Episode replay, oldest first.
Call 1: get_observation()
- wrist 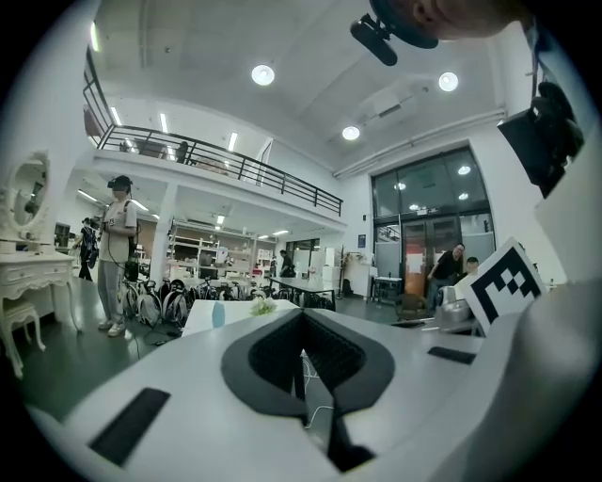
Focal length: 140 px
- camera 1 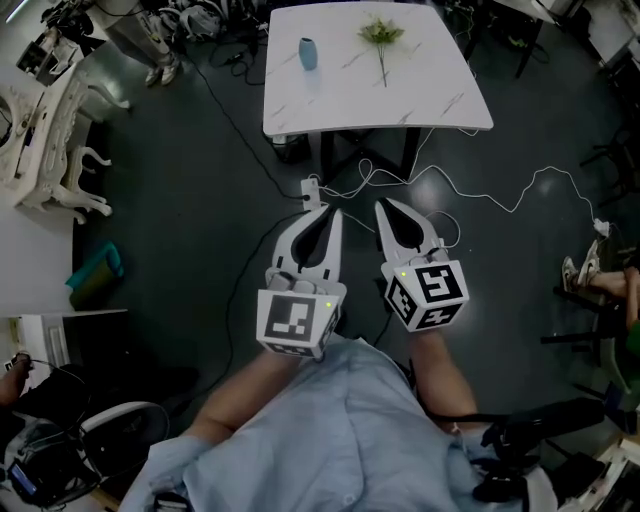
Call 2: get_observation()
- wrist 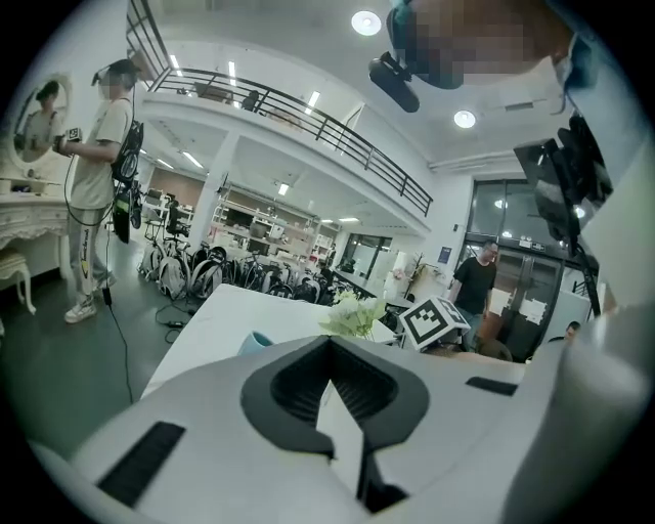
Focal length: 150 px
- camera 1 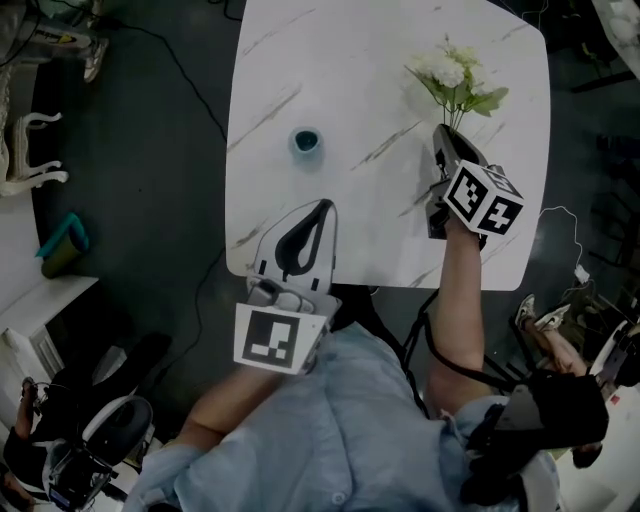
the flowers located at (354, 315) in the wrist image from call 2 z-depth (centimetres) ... 33
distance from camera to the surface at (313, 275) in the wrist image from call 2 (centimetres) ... 296
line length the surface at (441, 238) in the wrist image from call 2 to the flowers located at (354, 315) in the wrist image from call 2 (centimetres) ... 460
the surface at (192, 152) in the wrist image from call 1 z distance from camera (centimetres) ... 256
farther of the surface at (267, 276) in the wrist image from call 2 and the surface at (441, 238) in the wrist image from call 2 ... surface at (441, 238) in the wrist image from call 2
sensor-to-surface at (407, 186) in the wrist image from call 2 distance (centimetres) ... 367
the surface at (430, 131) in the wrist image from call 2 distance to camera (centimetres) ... 321
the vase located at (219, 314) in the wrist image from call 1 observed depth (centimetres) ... 53
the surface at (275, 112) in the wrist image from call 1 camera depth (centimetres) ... 349
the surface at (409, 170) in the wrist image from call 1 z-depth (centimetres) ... 367
